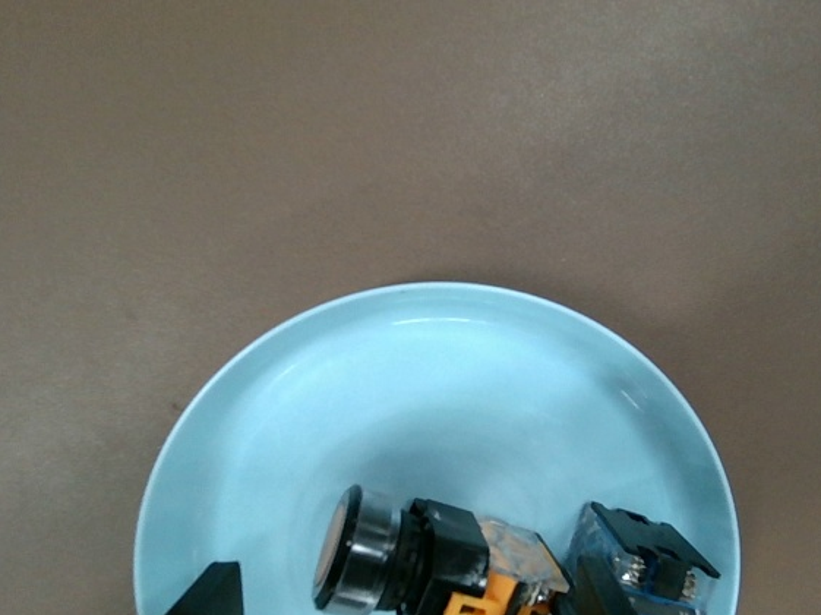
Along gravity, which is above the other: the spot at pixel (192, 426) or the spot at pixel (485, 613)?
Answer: The spot at pixel (485, 613)
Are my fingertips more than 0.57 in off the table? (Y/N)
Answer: Y
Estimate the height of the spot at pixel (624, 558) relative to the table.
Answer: 1.3 in
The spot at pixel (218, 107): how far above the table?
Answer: 0.0 in
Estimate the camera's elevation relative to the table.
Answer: 7.2 in
